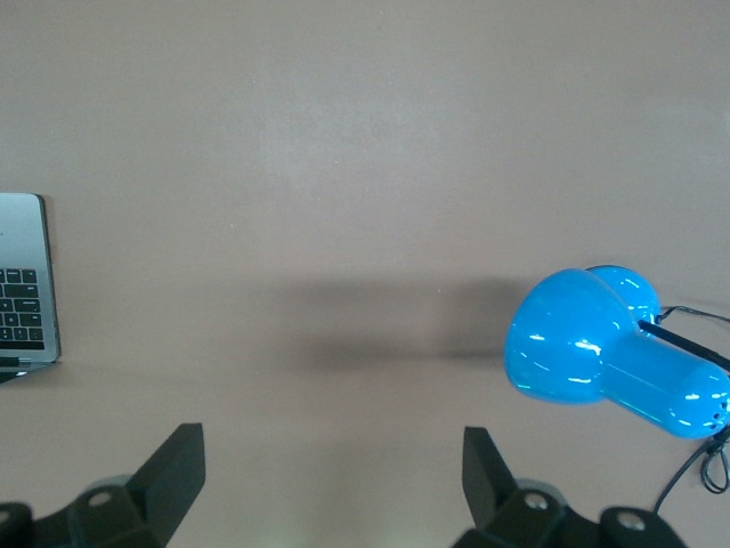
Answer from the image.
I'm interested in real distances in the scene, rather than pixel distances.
range the spot at pixel (181, 333) to the spot at pixel (120, 522):
0.501 m
camera range to the spot at pixel (120, 522):
0.096 m
the spot at pixel (181, 333) observed depth:
0.563 m
estimated depth of the spot at pixel (130, 333):
0.562 m
camera-to-spot at pixel (321, 507) distance:
0.608 m
